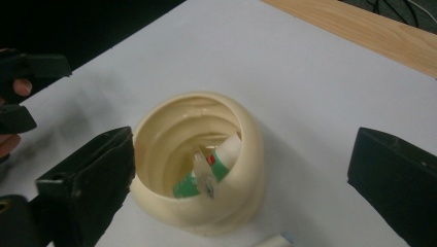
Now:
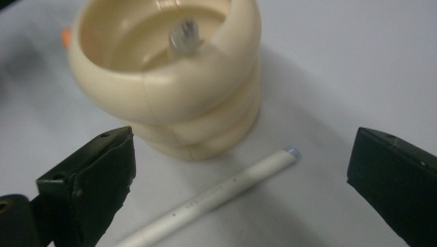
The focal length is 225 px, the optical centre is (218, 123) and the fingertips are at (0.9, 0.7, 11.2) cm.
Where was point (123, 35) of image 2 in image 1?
[156, 141]
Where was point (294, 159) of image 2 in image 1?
[289, 244]
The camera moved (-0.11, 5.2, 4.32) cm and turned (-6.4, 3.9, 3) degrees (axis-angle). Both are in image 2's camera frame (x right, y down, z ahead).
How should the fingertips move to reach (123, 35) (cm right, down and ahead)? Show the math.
Same point in image 1: (156, 141)
Lens distortion: small
Corrected for the turn = (156, 141) rotated by (6.4, -3.9, -3) degrees = (140, 120)
Parallax in y = 120 - 35 = 85 px
Pixels from centre = 120 - 123 = -3 px
Depth = (focal length * move down - pixels from centre * move ahead) / parallax = (225 * 5.2 - (-3) * 4.32) / 85 = (1170 - (-12.96)) / 85 = 1182.96 / 85 = 13.9 cm
Right of the camera = (x - centre x) * depth / focal length = (123 - 218) * 13.9 / 225 = -5.9 cm
Down from the camera = (y - centre y) * depth / focal length = (35 - 123) * 13.9 / 225 = -5.4 cm
From the fingertips = (right, down, depth) - fingertips = (-5.9, -5.4, 13.9) - (0.9, 0.7, 11.2) = (-6.8, -6.1, 2.7) cm
If I closed now, would that point be between the fingertips? no
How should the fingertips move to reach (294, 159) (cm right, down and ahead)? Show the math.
Same point in image 1: (289, 244)
Lens distortion: small
Corrected for the turn = (289, 244) rotated by (6.4, -3.9, -3) degrees = (275, 208)
Parallax in y = 208 - 159 = 49 px
Pixels from centre = 208 - 123 = 85 px
Depth = (focal length * move down - pixels from centre * move ahead) / parallax = (225 * 5.2 - 85 * 4.32) / 49 = (1170 - 367.2) / 49 = 802.8 / 49 = 16.4 cm
Right of the camera = (x - centre x) * depth / focal length = (294 - 218) * 16.4 / 225 = 5.5 cm
Down from the camera = (y - centre y) * depth / focal length = (159 - 123) * 16.4 / 225 = 2.6 cm
From the fingertips = (right, down, depth) - fingertips = (5.5, 2.6, 16.4) - (0.9, 0.7, 11.2) = (4.6, 1.9, 5.2) cm
If I closed now, would that point be between the fingertips? no
